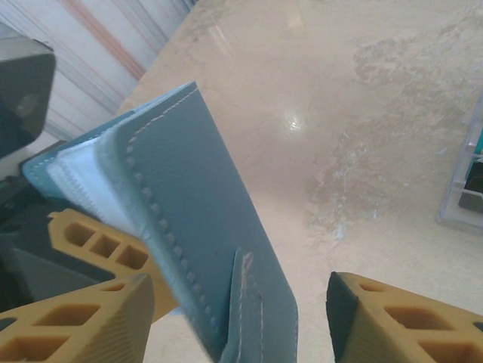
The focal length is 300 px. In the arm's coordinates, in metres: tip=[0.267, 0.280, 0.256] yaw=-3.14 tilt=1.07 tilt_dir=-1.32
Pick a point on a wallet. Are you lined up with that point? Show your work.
Wallet: at (197, 219)
Spot straight below the gripper: (348, 336)
Error right in the image ≈ -0.008 m
Error up in the image ≈ 0.018 m
Image right, in the arm's axes = (cos(yaw), sin(yaw)) = (cos(-3.14), sin(-3.14)) = (-1.000, -0.002)
Image up, in the arm's axes = (-sin(yaw), cos(yaw)) = (0.002, -1.000)
Move = error right × image right + error up × image up = -0.008 × (-1.000, -0.002) + 0.018 × (0.002, -1.000) = (0.008, -0.018) m
New position = tip + move = (0.267, 0.280) + (0.008, -0.018) = (0.275, 0.262) m
Distance to move = √(0.008² + (-0.018)²) = 0.01970 m
Lined up (within 0.02 m)? 0.01970 < 0.02, so yes
